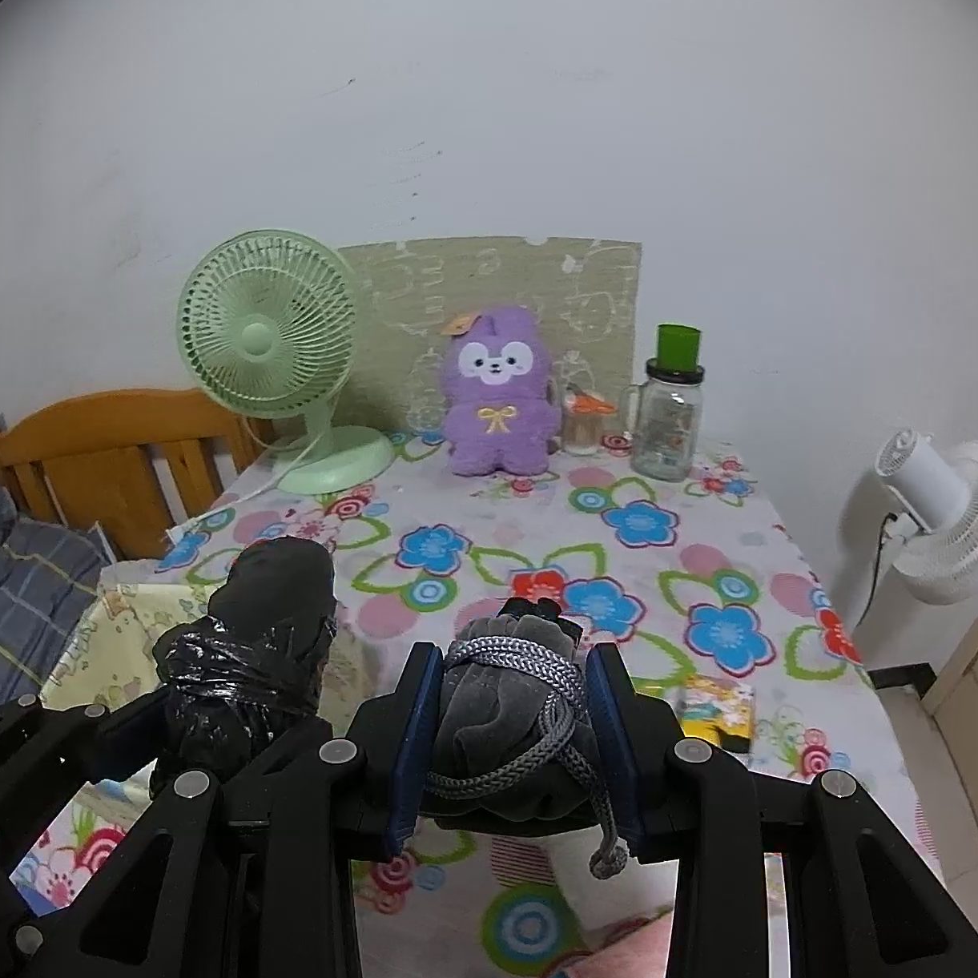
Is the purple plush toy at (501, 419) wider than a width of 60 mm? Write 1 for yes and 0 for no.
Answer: 1
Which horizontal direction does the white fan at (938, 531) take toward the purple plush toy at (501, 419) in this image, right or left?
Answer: left
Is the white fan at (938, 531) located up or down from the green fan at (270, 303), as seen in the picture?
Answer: down
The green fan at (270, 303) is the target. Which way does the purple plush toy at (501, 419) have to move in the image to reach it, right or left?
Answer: left
